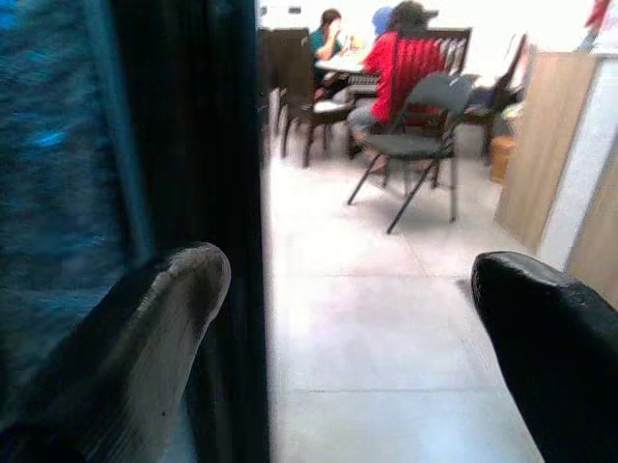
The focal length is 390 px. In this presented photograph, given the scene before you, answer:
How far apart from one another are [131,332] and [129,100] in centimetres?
15.0

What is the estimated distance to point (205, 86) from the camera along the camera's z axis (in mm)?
190

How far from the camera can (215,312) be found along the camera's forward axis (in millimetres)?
103

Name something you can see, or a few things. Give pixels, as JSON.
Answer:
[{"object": "table", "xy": [340, 66]}, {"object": "tiled floor", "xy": [386, 327]}]

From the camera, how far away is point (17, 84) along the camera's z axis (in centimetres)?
16.0

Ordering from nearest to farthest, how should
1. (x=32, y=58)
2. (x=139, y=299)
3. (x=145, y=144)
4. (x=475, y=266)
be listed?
(x=139, y=299) → (x=475, y=266) → (x=32, y=58) → (x=145, y=144)

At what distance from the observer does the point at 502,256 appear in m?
0.093

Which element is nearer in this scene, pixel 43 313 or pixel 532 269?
pixel 532 269

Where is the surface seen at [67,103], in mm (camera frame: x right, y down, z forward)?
(-108, -58, 169)

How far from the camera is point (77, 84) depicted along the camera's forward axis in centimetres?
16.8

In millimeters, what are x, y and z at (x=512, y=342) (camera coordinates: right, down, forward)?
(44, 24, 83)

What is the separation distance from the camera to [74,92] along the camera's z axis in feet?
0.554

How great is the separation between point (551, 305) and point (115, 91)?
18.7 cm

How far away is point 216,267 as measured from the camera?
9.7 centimetres

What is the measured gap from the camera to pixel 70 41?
161 mm

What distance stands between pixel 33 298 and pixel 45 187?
58 mm

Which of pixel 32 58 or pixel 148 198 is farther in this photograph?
pixel 148 198

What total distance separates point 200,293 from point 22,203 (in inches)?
5.56
